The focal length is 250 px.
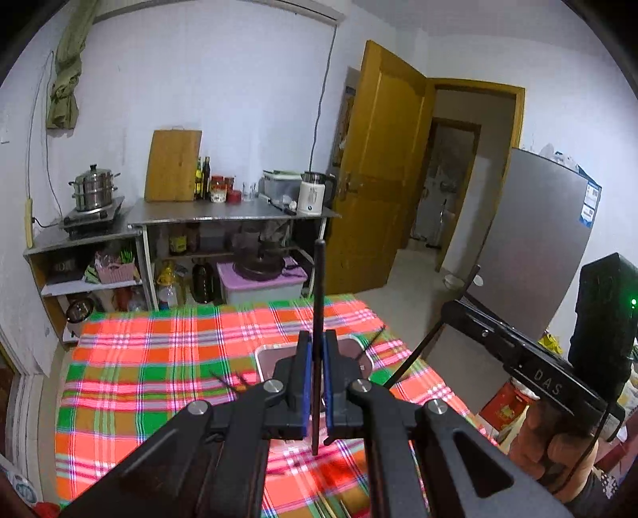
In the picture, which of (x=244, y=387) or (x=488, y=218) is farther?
(x=488, y=218)

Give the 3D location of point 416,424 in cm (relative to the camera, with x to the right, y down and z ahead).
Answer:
(3.2, 4.8, 6.3)

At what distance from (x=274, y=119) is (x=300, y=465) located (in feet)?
5.654

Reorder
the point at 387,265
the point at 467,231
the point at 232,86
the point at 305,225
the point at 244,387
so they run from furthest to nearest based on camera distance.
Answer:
1. the point at 467,231
2. the point at 387,265
3. the point at 305,225
4. the point at 232,86
5. the point at 244,387

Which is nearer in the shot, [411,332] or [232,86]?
[232,86]

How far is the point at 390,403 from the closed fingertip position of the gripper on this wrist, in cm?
6.7

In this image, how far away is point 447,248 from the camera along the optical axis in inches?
110.22

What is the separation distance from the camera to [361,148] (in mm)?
1414

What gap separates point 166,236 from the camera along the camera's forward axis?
4.154ft

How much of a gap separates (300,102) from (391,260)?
156.0 centimetres

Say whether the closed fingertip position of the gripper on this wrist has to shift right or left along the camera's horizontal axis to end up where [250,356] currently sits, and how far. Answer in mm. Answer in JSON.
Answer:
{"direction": "left", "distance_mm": 126}

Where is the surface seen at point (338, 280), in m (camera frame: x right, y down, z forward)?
(0.182, 0.053, 1.899)

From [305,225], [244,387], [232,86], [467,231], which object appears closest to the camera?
[244,387]

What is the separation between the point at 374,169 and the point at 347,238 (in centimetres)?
52.9

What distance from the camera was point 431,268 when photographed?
3.012 meters

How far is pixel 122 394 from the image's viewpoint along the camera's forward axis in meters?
0.281

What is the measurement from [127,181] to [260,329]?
1345 millimetres

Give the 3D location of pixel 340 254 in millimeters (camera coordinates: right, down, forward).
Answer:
(184, -141, 1770)

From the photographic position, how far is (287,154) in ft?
5.120

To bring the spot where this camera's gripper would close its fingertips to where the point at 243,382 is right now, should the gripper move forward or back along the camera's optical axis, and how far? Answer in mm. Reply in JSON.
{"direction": "forward", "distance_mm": 251}

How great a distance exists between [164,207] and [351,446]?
1355 mm

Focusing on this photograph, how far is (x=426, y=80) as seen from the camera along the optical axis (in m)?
1.341

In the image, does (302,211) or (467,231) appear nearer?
(302,211)

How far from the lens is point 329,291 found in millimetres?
1904

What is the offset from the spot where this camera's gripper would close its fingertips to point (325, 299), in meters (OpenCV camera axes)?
(0.030, 0.037, 0.555)

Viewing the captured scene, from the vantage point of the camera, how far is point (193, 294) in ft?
5.203

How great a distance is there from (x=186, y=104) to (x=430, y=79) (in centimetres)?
184.5
